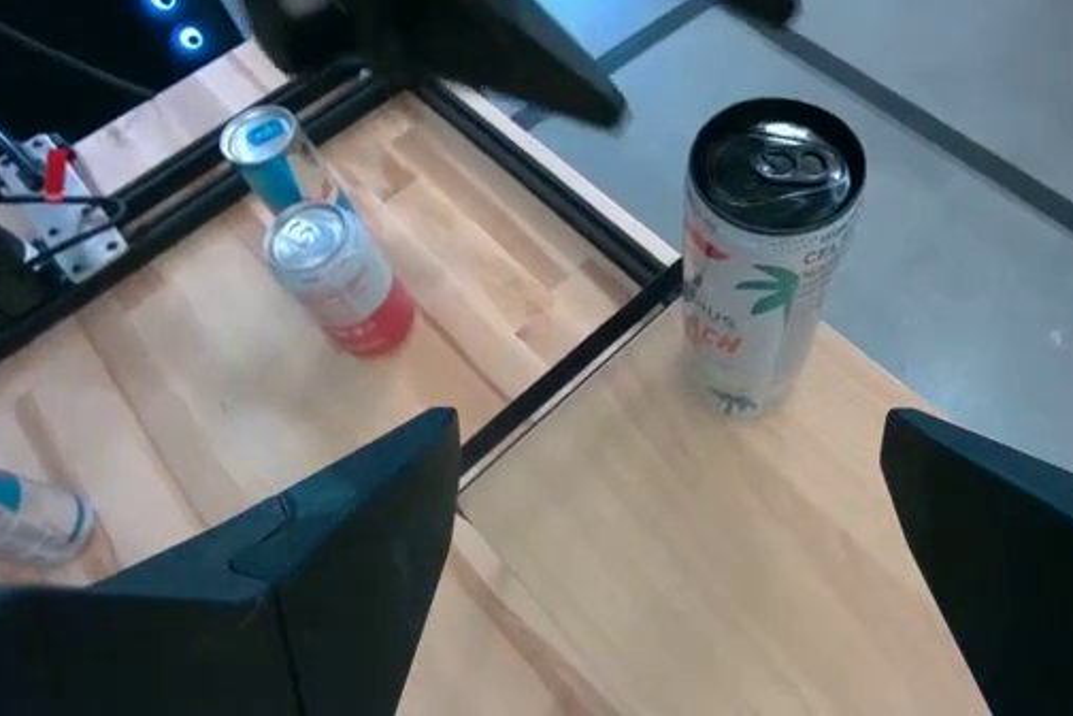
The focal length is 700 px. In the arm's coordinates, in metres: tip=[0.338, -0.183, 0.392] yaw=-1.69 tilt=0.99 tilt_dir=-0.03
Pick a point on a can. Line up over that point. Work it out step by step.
Can: at (771, 252)
Spot straight below the gripper: (722, 685)
Error right in the picture ≈ 0.027 m
Error up in the picture ≈ 0.096 m
Picture right, in the arm's axes = (cos(yaw), sin(yaw)) = (cos(-1.69), sin(-1.69)) = (-0.119, -0.993)
Picture up, in the arm's axes = (-sin(yaw), cos(yaw)) = (0.993, -0.119)
Move = error right · picture right + error up · picture up = 0.027 · (-0.119, -0.993) + 0.096 · (0.993, -0.119) = (0.092, -0.038) m
Target = tip + move = (0.338, -0.183) + (0.092, -0.038) = (0.430, -0.221) m
Length of the move = √(0.092² + (-0.038)²) = 0.100 m
Lined up before the move (within 0.02 m)? 0.100 ≥ 0.02, so no
